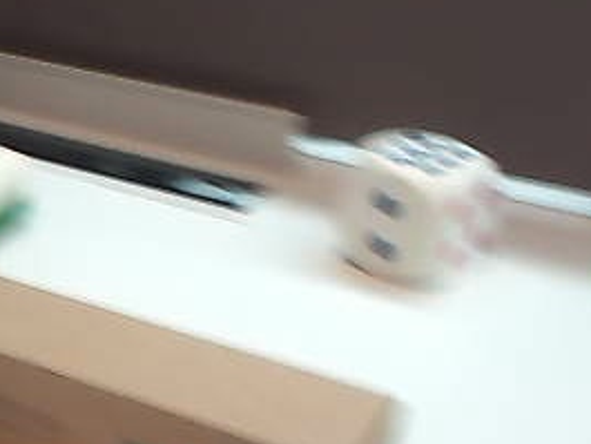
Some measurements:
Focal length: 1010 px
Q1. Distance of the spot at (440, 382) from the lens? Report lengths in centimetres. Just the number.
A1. 59.3

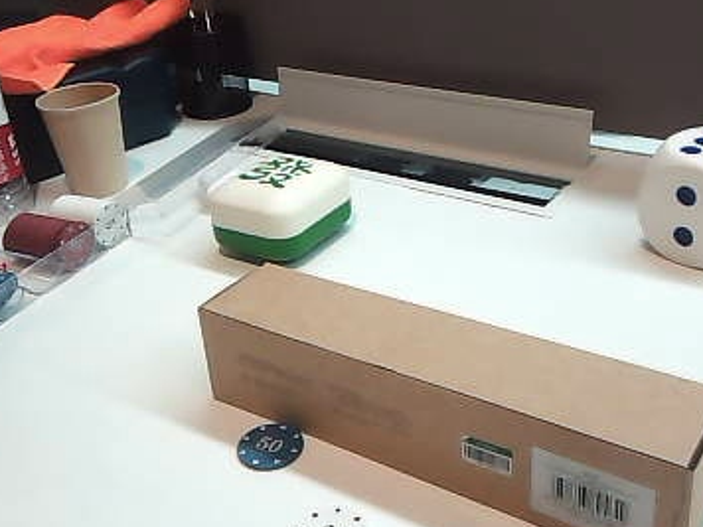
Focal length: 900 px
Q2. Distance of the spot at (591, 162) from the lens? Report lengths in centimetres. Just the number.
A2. 82.4

